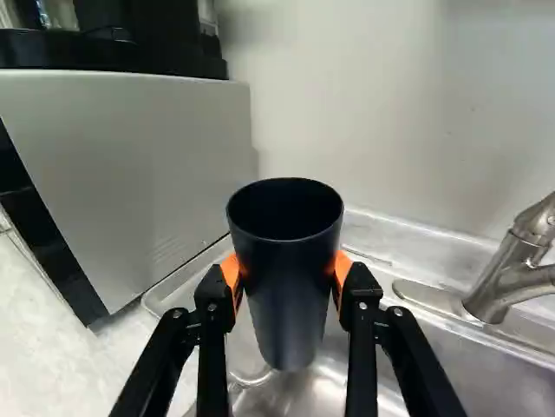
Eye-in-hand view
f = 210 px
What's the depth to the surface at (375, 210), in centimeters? Roughly 45.4 cm.
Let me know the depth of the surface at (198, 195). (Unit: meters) Approximately 0.369 m.
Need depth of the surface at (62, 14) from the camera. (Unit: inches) The surface at (62, 14) sits about 9.9 in away.
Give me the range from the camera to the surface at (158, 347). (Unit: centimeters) Depth: 10.1 cm.
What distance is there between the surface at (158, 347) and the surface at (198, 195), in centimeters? Somewhere around 30.1 cm.
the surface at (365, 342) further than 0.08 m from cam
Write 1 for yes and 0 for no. 1
